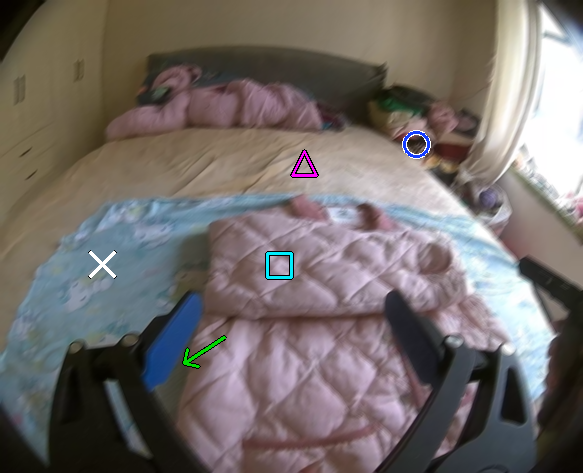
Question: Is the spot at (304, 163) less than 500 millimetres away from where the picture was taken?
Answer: No.

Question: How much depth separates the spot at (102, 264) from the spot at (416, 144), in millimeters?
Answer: 1061 millimetres.

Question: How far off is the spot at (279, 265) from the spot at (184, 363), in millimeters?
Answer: 190 millimetres.

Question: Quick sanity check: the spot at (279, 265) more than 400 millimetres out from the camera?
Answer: No.

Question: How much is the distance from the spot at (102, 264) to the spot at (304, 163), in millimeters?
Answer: 718 millimetres.

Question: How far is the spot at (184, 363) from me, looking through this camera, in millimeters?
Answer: 229 millimetres.

